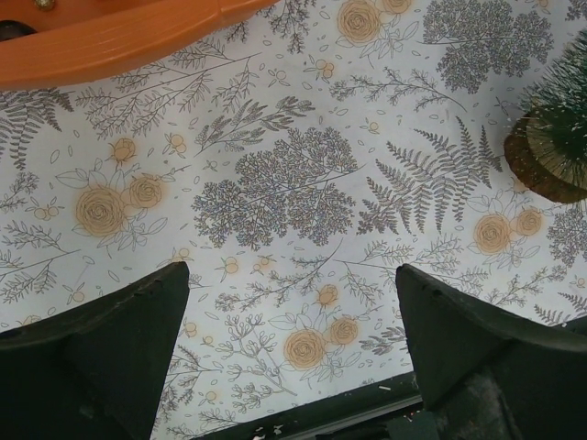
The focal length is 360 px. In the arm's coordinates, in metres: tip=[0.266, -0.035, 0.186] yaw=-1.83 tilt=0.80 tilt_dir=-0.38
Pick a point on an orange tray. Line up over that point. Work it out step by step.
Orange tray: pixel (88, 40)
Going straight down, the gripper lands at: (268, 231)
Gap right in the picture ≈ -0.102 m
Gap up in the picture ≈ 0.113 m
Picture right, in the arm's axes = (cos(yaw), sin(yaw)) = (cos(-1.83), sin(-1.83)) = (-0.256, -0.967)
Picture up, in the arm's axes = (-sin(yaw), cos(yaw)) = (0.967, -0.256)
Move = gap right * picture right + gap up * picture up = -0.102 * (-0.256, -0.967) + 0.113 * (0.967, -0.256) = (0.135, 0.070) m
Goal = tip + move = (0.266, -0.035) + (0.135, 0.070) = (0.401, 0.035) m
Distance to move = sqrt(0.135^2 + 0.070^2) = 0.152 m
Lined up already (within 0.02 m)? 0.152 >= 0.02, so no
